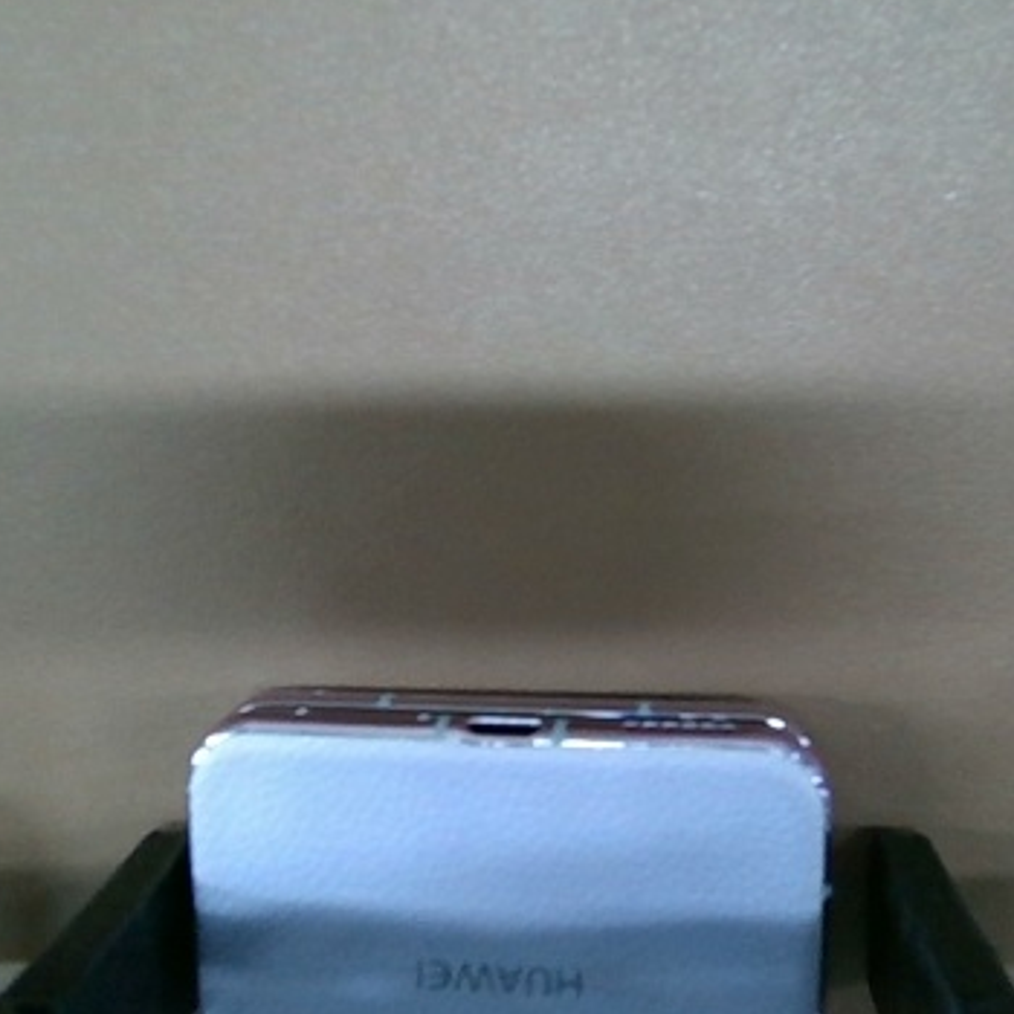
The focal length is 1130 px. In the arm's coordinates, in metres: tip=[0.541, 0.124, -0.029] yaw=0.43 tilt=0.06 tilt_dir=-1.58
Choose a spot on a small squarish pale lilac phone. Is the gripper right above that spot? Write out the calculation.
Small squarish pale lilac phone: pixel (511, 916)
Going straight down, the gripper lands at: (541, 860)
Gap right in the image: about 0.000 m
Gap up in the image: about 0.013 m, after correcting for the viewing angle (in raw pixels, the point is below the landing spot)
Image right, in the arm's axes = (cos(yaw), sin(yaw)) = (cos(0.43), sin(0.43)) = (0.909, 0.417)
Image up, in the arm's axes = (-sin(yaw), cos(yaw)) = (-0.417, 0.909)
Move = gap right * image right + gap up * image up = 0.000 * (0.909, 0.417) + 0.013 * (-0.417, 0.909) = (-0.005, 0.012) m
New position = tip + move = (0.541, 0.124) + (-0.005, 0.012) = (0.536, 0.136) m
Length of the move = sqrt((-0.005)^2 + 0.012^2) = 0.013 m
Lined up (within 0.02 m)? 0.013 < 0.02, so yes
